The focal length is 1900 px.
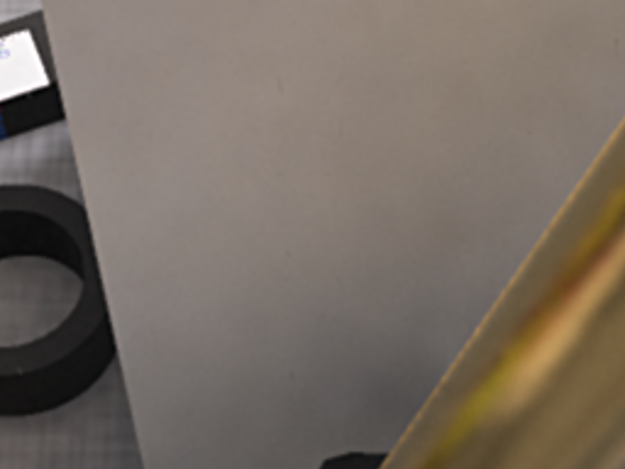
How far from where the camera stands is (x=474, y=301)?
678mm

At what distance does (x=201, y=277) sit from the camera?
0.64 meters

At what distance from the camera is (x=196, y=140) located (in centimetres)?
56.3

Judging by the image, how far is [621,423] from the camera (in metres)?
0.46

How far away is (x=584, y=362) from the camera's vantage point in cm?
44.2
